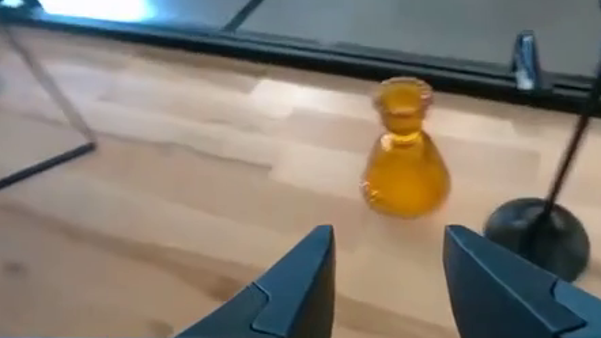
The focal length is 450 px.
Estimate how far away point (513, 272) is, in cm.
7.9
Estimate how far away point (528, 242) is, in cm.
28.8
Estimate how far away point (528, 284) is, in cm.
7.4
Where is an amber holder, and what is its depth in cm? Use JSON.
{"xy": [405, 166], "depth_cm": 31.3}
